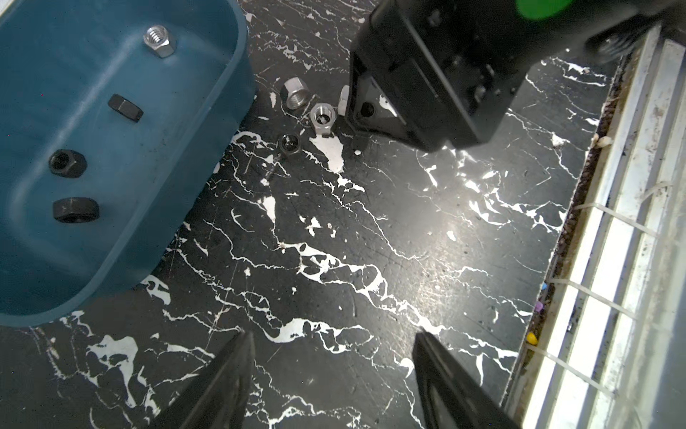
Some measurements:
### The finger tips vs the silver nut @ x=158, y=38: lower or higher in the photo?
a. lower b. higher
a. lower

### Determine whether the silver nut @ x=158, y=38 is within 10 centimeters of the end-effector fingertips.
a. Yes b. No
b. No

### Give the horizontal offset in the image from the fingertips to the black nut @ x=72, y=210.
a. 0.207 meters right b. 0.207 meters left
b. 0.207 meters left

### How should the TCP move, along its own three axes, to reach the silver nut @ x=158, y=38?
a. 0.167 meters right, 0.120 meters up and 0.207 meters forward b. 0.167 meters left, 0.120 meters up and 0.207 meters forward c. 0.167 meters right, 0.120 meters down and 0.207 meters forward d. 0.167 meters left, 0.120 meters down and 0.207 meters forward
b. 0.167 meters left, 0.120 meters up and 0.207 meters forward

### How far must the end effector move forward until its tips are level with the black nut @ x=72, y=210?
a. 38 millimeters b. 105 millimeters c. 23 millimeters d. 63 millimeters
b. 105 millimeters

